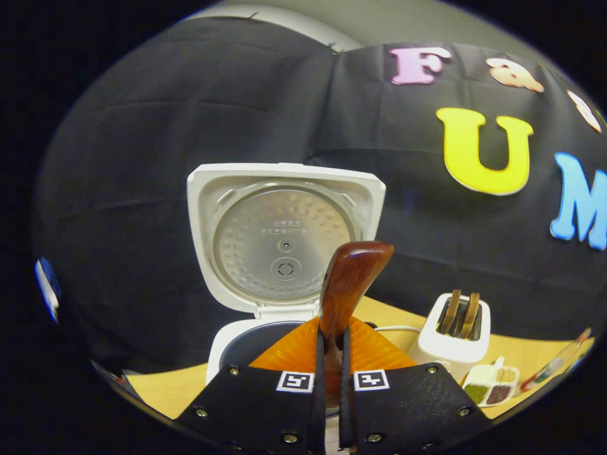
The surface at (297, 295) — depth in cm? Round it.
27 cm

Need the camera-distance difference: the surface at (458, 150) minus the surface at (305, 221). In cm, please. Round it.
24 cm

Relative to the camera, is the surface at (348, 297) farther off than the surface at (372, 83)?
Nope

